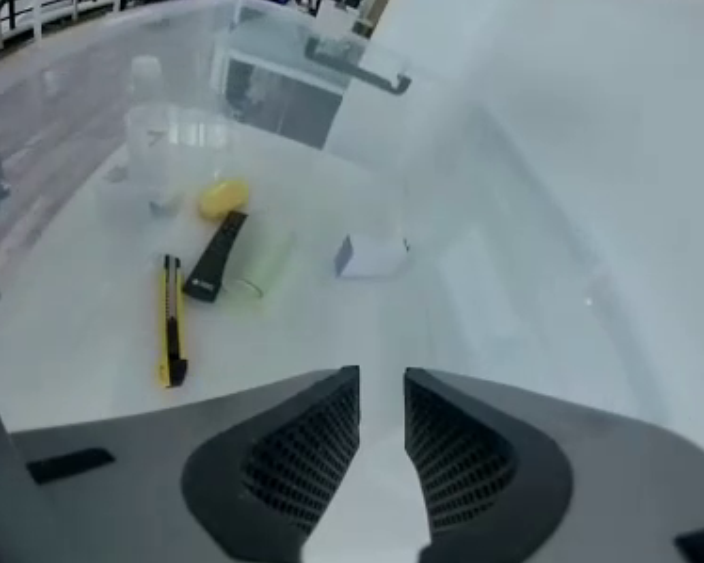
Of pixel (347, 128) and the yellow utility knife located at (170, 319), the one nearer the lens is the yellow utility knife located at (170, 319).
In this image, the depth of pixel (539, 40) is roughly 27.3 cm.
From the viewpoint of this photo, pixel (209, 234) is 40.1 cm away.
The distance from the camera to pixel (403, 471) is 32.6 cm.
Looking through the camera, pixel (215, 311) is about 34.9 cm away.
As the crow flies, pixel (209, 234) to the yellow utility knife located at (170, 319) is 14.6 cm.
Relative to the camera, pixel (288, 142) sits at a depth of 59.2 cm.
